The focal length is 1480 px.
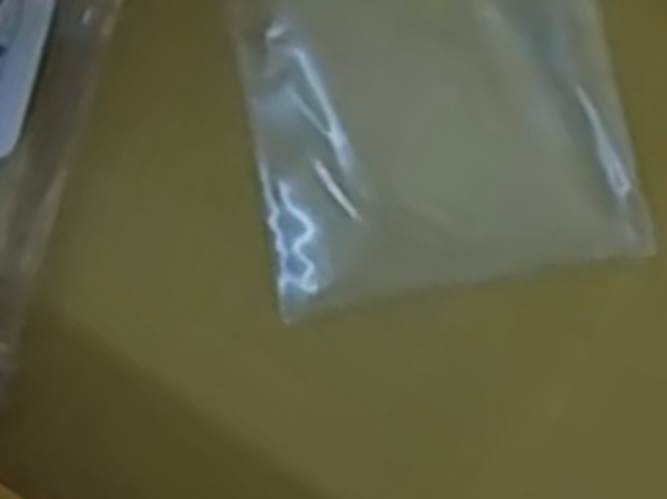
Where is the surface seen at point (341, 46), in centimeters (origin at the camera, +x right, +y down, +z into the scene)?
(0.1, -2.1, 15.5)

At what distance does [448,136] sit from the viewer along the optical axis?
0.503ft

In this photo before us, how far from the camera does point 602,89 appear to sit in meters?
0.15

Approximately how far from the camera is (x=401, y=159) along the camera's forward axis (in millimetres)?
153

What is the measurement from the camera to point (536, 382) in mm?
149

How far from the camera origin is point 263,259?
15.1 cm

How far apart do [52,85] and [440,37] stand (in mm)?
41

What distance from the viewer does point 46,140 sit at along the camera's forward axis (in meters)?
0.15

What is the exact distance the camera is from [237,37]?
0.15 m

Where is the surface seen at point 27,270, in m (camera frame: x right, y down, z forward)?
(-0.031, 0.002, 0.150)

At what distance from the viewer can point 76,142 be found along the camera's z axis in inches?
5.99

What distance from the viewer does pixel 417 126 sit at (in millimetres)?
154

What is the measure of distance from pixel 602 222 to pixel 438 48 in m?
0.03

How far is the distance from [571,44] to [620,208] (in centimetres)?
1.8

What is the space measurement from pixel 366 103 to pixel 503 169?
16 millimetres

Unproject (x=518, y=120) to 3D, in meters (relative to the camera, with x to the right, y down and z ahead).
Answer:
(0.019, -0.013, 0.153)

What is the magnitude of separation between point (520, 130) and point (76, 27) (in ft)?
0.16

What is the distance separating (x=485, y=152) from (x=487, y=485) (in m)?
0.03
